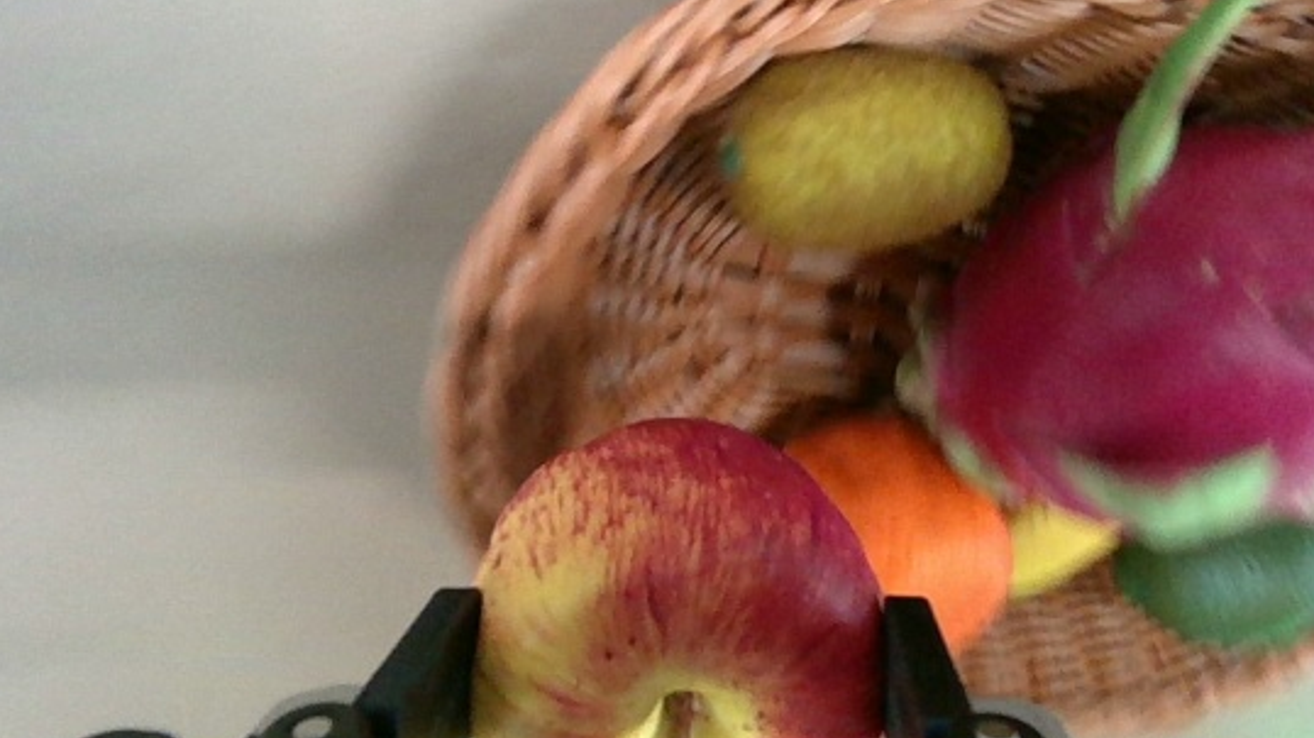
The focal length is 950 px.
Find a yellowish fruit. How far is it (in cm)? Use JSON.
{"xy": [868, 152], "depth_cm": 20.0}
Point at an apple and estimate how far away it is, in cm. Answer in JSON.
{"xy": [680, 656], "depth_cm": 13.4}
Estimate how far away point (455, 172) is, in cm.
25.2
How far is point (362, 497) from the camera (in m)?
0.294
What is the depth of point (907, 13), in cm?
19.7
